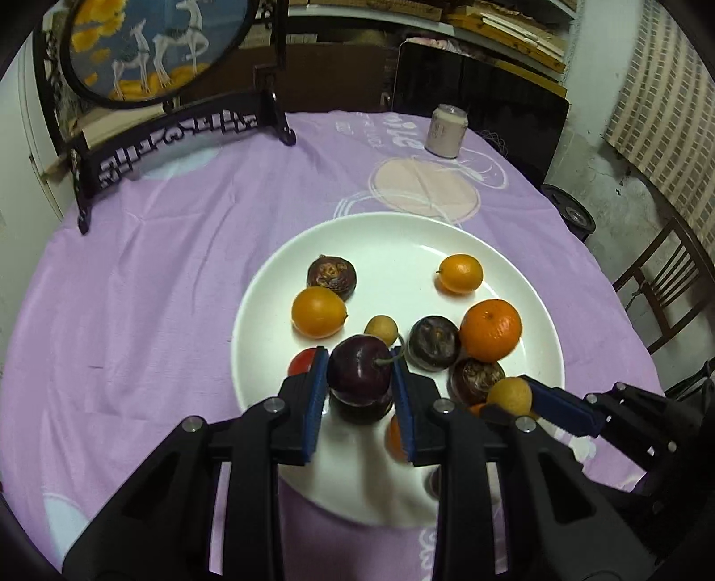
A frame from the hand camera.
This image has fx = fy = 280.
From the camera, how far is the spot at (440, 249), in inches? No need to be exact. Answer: 10in
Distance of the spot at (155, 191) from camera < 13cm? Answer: no
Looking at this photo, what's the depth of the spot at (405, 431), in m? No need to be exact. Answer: 0.08m
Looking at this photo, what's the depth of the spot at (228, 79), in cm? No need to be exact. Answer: 74cm
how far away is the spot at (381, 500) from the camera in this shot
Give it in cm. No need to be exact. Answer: 13cm
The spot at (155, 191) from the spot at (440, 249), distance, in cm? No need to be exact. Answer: 40cm
